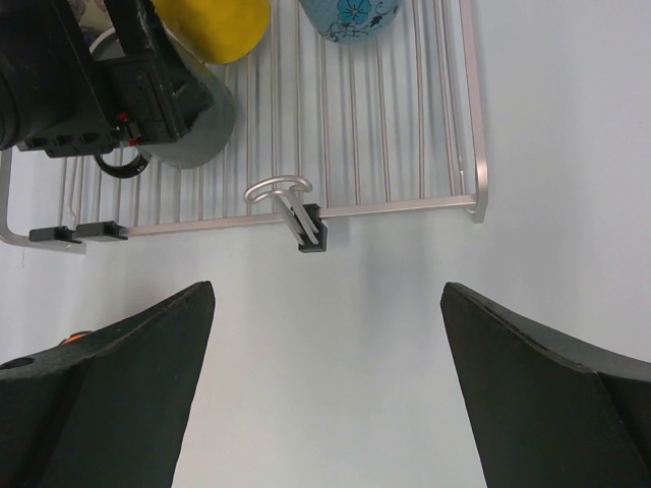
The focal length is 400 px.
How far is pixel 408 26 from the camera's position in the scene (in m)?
0.356

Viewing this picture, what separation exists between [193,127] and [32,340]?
1.097 ft

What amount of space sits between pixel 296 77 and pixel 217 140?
107mm

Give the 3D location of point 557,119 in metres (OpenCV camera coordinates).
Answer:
(0.179, -0.100, 0.310)

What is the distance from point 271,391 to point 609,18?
1.352ft

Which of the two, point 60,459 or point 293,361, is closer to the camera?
point 60,459

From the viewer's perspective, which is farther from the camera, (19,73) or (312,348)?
(312,348)

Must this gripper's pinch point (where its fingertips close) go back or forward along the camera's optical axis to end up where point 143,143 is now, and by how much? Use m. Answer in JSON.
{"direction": "forward", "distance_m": 0.096}

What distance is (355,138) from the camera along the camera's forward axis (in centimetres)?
35.7

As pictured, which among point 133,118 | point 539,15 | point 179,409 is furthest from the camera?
point 539,15

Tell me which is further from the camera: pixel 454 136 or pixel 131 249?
pixel 131 249

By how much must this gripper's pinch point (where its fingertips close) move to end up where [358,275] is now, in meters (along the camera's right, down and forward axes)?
(0.026, 0.008, 0.193)

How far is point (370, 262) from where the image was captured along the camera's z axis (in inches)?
13.41

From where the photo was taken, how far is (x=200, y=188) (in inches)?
15.69

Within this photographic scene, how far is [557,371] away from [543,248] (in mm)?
259

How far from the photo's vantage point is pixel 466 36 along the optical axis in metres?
0.247

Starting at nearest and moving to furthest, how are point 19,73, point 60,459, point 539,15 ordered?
1. point 60,459
2. point 19,73
3. point 539,15

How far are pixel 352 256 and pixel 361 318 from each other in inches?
2.11

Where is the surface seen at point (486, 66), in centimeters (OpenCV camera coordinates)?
(13.2, -15.1, 33.1)

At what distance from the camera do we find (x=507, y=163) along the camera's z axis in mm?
317

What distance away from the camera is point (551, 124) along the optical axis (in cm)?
31.1

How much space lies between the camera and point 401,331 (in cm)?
32.6

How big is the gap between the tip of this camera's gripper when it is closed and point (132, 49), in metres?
0.182

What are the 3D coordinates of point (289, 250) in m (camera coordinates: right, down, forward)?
(-0.037, 0.004, 0.364)

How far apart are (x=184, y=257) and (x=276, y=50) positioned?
22.7cm

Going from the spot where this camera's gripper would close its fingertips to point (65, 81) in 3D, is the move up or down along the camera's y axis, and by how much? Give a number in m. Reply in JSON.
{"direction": "up", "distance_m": 0.105}

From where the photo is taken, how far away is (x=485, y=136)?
0.325m
